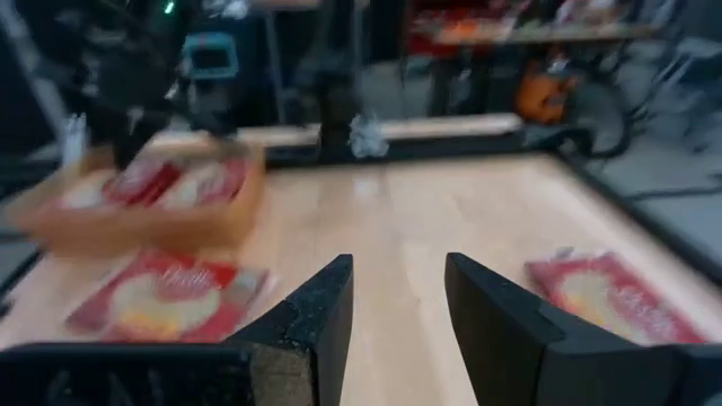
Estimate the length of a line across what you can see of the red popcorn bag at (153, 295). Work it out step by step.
Real size ≈ 16.4 cm
Edges: (91, 295), (258, 297)
Apparent size = √((258 - 91)² + (297 - 295)²) = 167 px
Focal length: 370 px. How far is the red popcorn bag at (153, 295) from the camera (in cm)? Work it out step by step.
Depth = focal length · real size / apparent size = 370 · 16.4 / 167 = 36.3 cm
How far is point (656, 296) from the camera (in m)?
0.34
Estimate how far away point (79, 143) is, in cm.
50.0
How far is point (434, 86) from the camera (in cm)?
290.3
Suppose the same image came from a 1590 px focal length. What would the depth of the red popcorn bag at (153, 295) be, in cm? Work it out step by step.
Depth = focal length · real size / apparent size = 1590 · 16.4 / 167 = 156.1 cm
